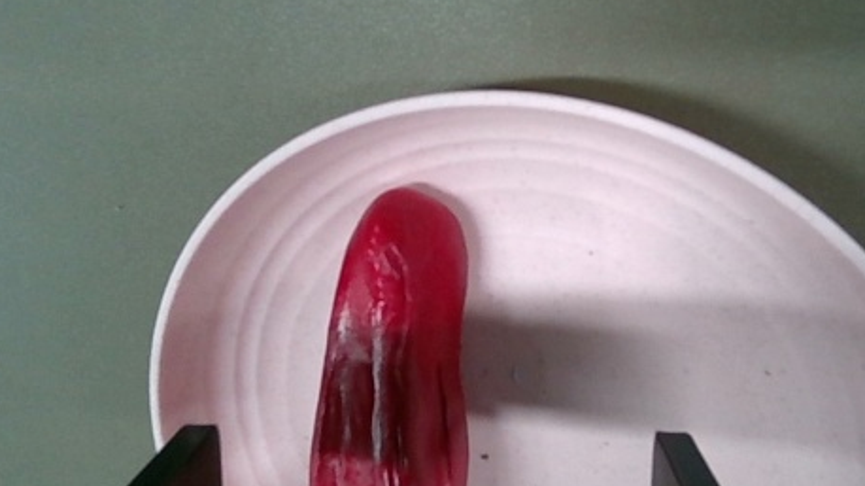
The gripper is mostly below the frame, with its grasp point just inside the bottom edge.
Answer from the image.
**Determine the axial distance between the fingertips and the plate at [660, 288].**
1.0 cm

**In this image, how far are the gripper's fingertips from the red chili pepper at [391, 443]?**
1.3 cm

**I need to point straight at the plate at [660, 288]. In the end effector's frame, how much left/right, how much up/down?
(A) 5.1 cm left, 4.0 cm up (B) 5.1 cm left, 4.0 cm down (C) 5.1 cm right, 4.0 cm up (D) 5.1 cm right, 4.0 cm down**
C

